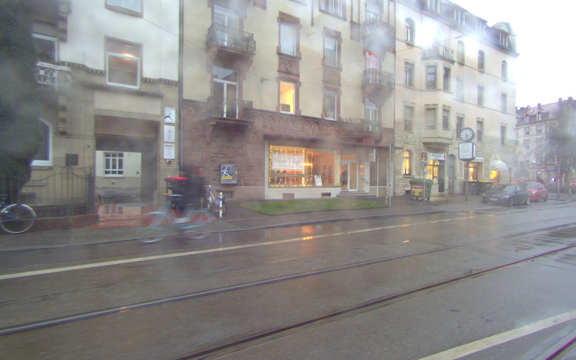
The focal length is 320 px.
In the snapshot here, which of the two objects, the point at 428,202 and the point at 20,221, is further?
the point at 428,202

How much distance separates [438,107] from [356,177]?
32.0 feet

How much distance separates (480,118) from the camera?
32831 mm

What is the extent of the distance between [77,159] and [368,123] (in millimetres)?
18446

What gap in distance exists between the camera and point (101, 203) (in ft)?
47.6

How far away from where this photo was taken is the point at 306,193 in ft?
68.0

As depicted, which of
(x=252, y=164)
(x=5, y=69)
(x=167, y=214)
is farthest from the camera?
(x=252, y=164)

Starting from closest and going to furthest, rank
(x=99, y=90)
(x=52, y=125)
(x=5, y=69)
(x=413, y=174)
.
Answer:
(x=5, y=69) → (x=52, y=125) → (x=99, y=90) → (x=413, y=174)

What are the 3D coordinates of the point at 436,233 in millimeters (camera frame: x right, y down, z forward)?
(4149, 1438, 8983)

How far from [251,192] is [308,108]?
21.6 feet

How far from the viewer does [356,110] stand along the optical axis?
23.1 meters

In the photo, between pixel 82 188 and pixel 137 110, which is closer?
pixel 82 188

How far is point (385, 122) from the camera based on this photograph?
976 inches

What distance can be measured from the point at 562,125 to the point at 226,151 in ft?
176

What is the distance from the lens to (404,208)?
16.3m

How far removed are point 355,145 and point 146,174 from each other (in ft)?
47.2

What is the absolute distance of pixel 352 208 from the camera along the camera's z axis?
48.9 ft

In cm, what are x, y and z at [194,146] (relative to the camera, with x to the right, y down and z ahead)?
(-482, -169, 1675)

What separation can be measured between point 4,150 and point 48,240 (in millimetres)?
2799

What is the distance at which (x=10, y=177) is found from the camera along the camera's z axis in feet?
28.4

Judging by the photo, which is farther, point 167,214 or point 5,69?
point 5,69

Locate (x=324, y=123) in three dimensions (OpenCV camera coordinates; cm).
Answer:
(246, -362, 2151)

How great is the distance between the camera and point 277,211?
41.7 feet
